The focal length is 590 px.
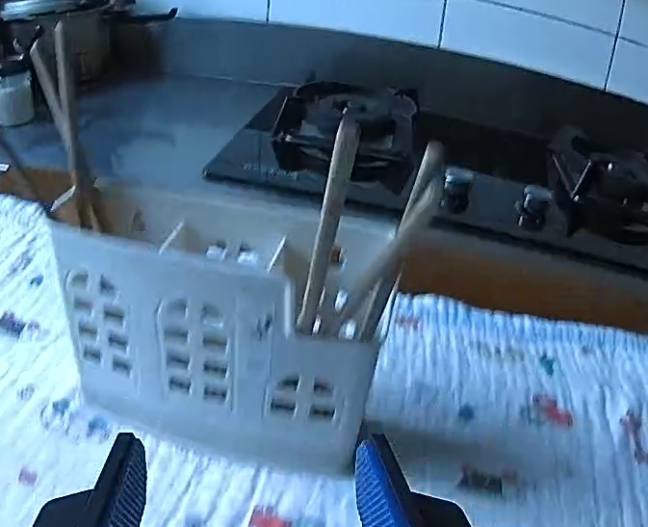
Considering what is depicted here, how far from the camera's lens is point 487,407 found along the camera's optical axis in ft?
1.38

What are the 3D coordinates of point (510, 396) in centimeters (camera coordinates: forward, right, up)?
(43.2, 14.5, -9.9)

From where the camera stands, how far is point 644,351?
49.7 centimetres

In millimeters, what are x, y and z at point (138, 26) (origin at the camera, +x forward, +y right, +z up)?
(1096, -363, 487)

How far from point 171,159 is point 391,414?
504 mm

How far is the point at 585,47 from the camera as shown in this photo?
38.38 inches

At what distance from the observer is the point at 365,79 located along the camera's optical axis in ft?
3.52

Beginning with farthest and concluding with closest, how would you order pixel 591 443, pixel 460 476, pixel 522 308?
pixel 522 308 > pixel 591 443 > pixel 460 476

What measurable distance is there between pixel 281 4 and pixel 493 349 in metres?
0.83

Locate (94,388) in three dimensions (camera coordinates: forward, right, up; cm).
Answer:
(35.8, -14.7, -8.1)

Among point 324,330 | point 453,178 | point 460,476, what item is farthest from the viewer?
point 453,178

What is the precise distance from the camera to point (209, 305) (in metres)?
0.29

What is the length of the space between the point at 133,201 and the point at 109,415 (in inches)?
5.60

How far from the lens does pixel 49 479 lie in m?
0.31

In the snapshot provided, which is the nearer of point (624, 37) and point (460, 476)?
point (460, 476)

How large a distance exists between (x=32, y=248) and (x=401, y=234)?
0.44 m

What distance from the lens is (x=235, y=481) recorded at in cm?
33.7

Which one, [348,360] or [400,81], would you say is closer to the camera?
[348,360]

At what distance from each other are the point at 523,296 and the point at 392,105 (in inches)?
17.19

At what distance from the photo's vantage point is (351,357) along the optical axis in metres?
0.30

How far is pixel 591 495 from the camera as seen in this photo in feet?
1.17

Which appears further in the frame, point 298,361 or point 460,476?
point 460,476

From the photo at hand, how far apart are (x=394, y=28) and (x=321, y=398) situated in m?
0.89
